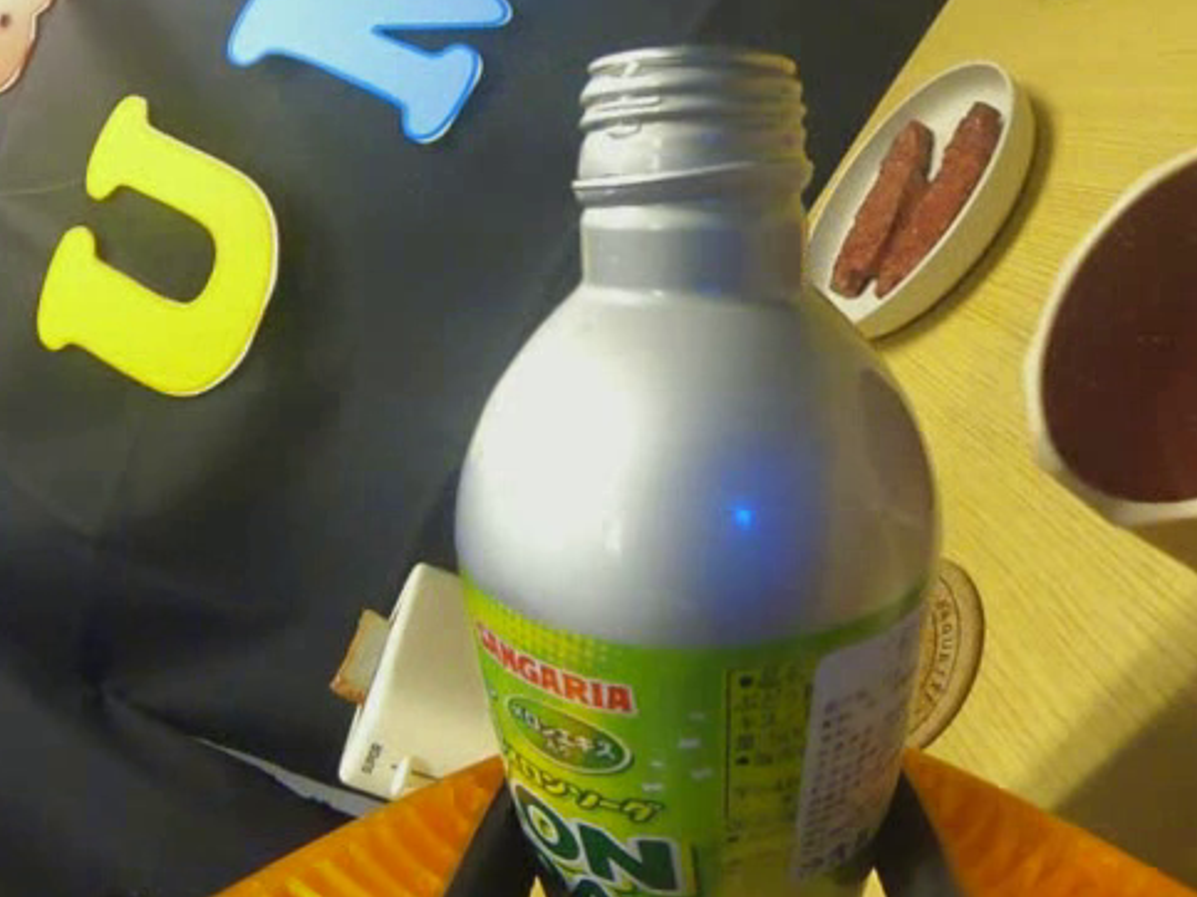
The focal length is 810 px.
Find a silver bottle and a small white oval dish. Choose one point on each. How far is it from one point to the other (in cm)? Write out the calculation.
Silver bottle: pixel (695, 514), depth ~ 8.0 cm
Small white oval dish: pixel (925, 196), depth ~ 43.2 cm
Difference across the image ~ 21.2 cm
Depth difference = 43.2 - 8.0 = 35.2 cm
Straight-line distance = sqrt(difference across the image**2 + depth difference**2) = sqrt(21.2**2 + 35.2**2) = 41.1 cm
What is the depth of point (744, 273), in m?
0.088
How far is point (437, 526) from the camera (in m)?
0.780
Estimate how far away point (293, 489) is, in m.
0.749
